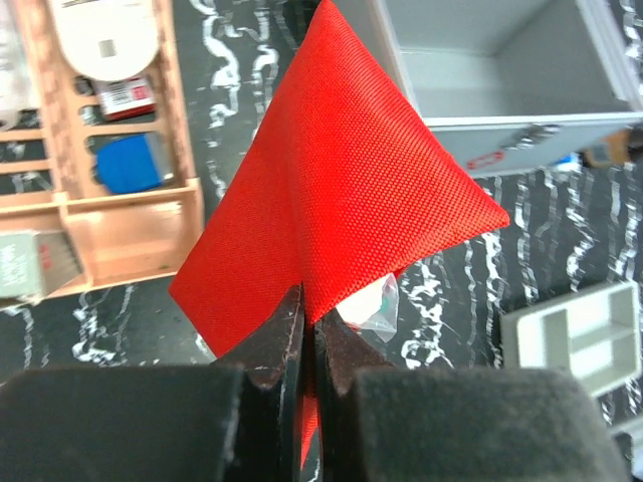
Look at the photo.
I'd like the distance from the camera to the spot at (400, 304). Answer in a sentence.
In camera coordinates, the spot at (400, 304) has a depth of 17.5 inches.
How far is it from the spot at (458, 113) over to the spot at (309, 194)? Reply in plain English.
Straight-line distance, the spot at (458, 113) to the spot at (309, 194): 14.9 inches.
What's the spatial distance between the spot at (182, 59) and the spot at (400, 304)? Answer in a sentence.
As the crow flies, the spot at (182, 59) to the spot at (400, 304) is 13.0 inches.
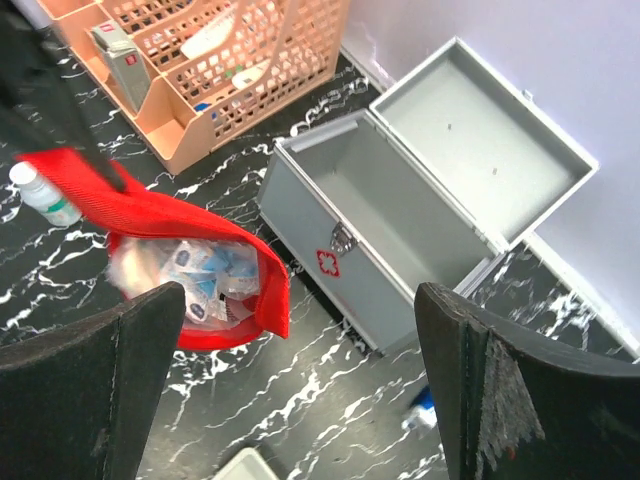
I'd like the distance from the camera to the spot at (357, 161). Answer in a sentence.
In camera coordinates, the spot at (357, 161) has a depth of 22.0 inches.
How far is it from the spot at (142, 116) over to the spot at (559, 97)? Reply in plain English.
Straight-line distance, the spot at (142, 116) to the spot at (559, 97): 21.6 inches.
What's the spatial distance between the spot at (114, 144) and the spot at (173, 80)? Answer in a sentence.
As the crow flies, the spot at (114, 144) to the spot at (173, 80) is 5.2 inches.
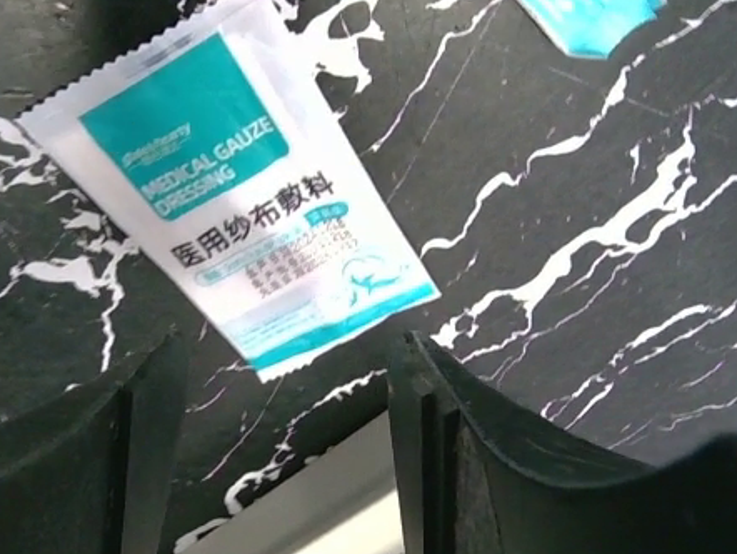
I'd like the distance from the camera to the spot at (195, 322). Answer in a sentence.
In camera coordinates, the spot at (195, 322) has a depth of 7.1 inches.
How far is it from the spot at (589, 454) over to the spot at (631, 412)? Reply in plain English.
Straight-line distance, the spot at (589, 454) to the spot at (631, 412): 7.6 inches.
What's the spatial distance between the spot at (147, 424) and the spot at (195, 322)? Answer in a sentence.
As the crow flies, the spot at (147, 424) to the spot at (195, 322) is 3.0 inches.
